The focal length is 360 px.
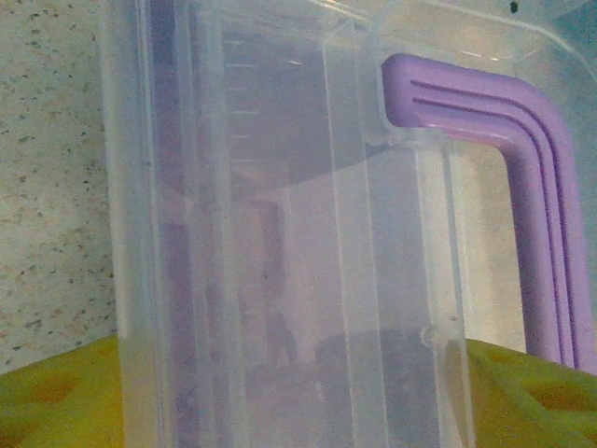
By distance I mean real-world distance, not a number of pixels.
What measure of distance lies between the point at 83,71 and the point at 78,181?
0.183ft

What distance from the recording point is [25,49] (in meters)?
0.167

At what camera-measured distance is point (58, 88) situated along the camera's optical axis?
0.173 meters

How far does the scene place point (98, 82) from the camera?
18.3 cm

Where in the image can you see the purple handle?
(532, 187)

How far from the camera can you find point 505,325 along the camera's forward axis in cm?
36.5

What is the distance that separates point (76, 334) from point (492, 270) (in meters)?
0.354

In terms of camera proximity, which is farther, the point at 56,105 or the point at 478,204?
the point at 478,204

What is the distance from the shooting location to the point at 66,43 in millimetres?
176

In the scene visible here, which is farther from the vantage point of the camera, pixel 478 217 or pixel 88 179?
pixel 478 217

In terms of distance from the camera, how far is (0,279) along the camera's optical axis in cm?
15.6

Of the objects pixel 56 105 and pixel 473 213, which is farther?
pixel 473 213

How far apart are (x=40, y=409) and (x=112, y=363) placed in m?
0.015

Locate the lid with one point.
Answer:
[280, 233]

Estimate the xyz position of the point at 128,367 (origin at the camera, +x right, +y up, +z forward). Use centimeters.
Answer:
(-3.4, -2.9, 7.3)

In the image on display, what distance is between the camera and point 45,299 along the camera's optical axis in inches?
6.43

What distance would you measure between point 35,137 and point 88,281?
0.233 feet

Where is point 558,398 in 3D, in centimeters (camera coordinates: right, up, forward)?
(4.6, -3.1, 6.3)

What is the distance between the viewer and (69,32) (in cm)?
17.8
